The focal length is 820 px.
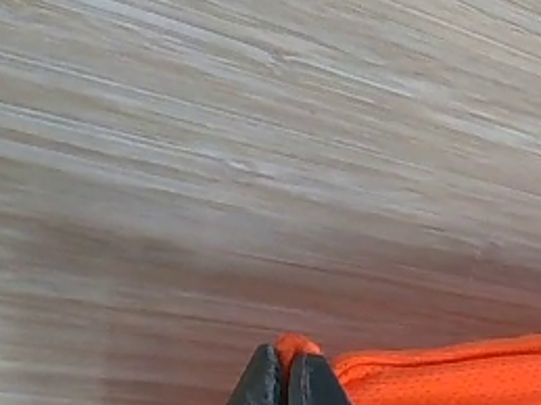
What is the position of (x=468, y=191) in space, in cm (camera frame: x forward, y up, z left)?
(23.2, 0.3, -5.7)

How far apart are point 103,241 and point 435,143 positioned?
95mm

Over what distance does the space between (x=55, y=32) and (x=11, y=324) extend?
6.4 centimetres

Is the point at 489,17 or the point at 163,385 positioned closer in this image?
the point at 163,385

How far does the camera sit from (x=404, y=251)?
0.224 metres

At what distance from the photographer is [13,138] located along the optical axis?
0.179 m

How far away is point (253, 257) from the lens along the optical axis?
20.5 centimetres

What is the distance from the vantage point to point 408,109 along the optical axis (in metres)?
0.222

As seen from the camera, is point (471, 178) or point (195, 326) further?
point (471, 178)

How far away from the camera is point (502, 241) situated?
0.239 meters

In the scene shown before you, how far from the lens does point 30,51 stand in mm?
180

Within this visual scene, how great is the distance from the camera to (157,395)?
19.5 centimetres

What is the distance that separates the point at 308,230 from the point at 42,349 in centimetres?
7.1

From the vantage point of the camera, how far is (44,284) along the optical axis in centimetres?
18.3

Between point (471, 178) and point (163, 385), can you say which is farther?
point (471, 178)

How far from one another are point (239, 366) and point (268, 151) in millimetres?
54

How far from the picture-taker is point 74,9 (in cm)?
18.4

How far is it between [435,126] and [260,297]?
0.069 m

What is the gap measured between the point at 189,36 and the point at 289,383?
0.317 feet

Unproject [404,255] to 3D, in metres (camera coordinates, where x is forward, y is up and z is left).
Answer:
(0.224, -0.015, -0.037)

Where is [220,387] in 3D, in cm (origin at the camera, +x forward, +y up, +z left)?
(20.2, -4.6, 1.2)
